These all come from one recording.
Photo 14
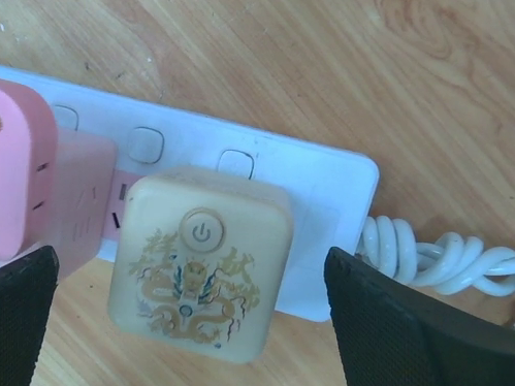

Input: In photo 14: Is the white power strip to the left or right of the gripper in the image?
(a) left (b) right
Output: a
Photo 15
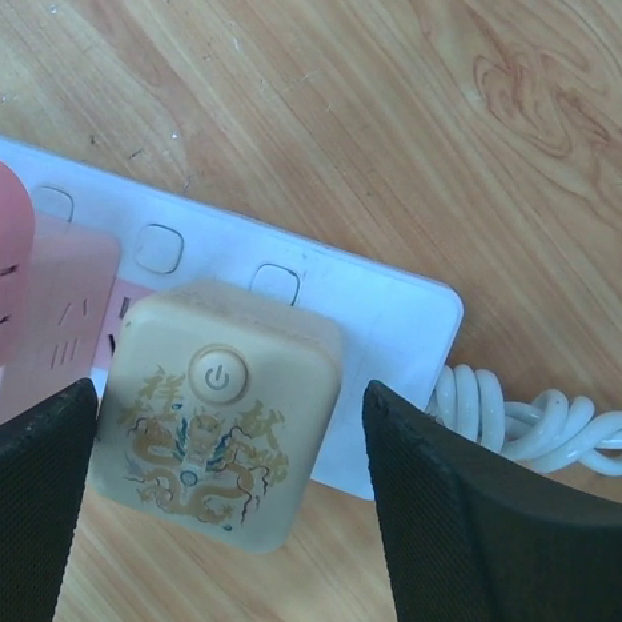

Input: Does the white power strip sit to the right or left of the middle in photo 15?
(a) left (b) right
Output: a
